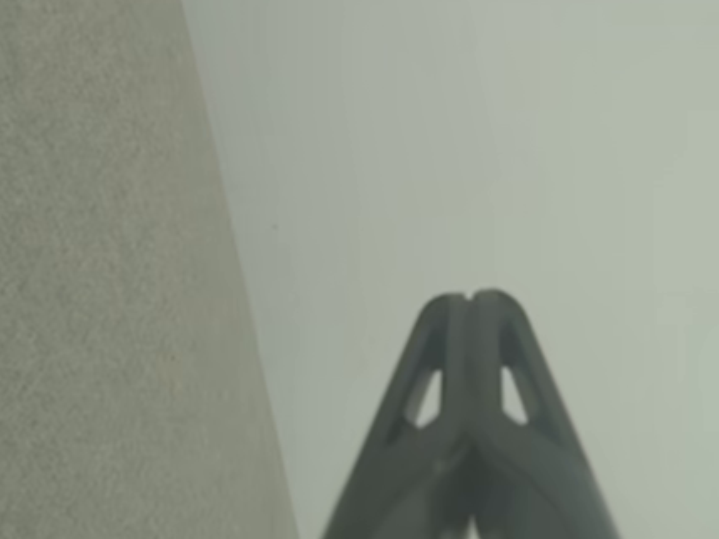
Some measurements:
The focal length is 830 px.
Along the camera's viewing axis, the point at column 54, row 46 is 0.266 meters out.
The camera is separated from the point at column 81, row 79 by 0.281 meters.
Between the point at column 279, row 111 and the point at column 104, row 35, the one lying at greater depth is the point at column 279, row 111.
For the point at column 133, row 168 versus the point at column 272, row 61, the deeper object is the point at column 272, row 61.
In camera coordinates, the point at column 34, row 41 has a depth of 0.256 meters.
